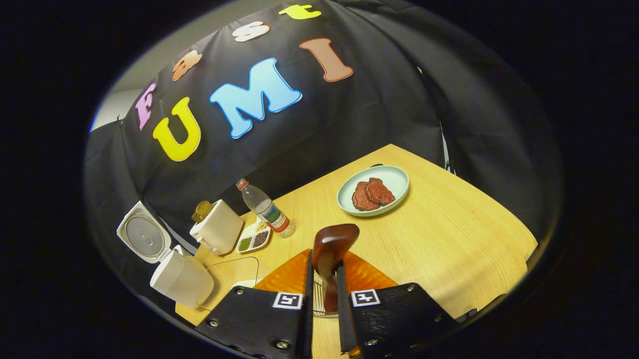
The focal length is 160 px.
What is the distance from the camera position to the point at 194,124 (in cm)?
53.2

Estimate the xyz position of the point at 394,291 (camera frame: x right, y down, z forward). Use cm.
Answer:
(4.3, 7.2, 6.3)

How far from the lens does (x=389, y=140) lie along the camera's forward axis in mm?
665

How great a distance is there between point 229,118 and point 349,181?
57.4 cm

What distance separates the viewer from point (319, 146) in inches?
25.78

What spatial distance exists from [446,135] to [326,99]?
58.7 centimetres

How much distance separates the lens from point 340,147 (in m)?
0.666

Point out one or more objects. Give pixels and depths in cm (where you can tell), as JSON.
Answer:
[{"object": "table", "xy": [449, 234], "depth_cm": 20.4}, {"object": "bottle", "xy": [264, 208], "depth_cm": 39.7}, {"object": "rice cooker", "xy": [182, 276]}, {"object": "wooden spoon", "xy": [332, 247], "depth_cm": 9.2}, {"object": "wire rack", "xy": [317, 299]}, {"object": "white box", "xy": [217, 227], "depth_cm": 48.5}]

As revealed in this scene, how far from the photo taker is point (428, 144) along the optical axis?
61.5 cm

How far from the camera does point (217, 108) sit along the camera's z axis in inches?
20.70

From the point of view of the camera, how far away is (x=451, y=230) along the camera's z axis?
20.9cm

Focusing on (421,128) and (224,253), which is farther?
(421,128)

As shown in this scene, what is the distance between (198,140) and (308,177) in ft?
1.897

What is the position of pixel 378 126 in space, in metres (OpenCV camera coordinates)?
(0.254, -0.276, 0.632)

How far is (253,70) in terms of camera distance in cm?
46.6

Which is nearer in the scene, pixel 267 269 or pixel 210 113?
pixel 267 269

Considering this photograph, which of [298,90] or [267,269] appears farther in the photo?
[298,90]

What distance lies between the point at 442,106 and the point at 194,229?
3.765 ft
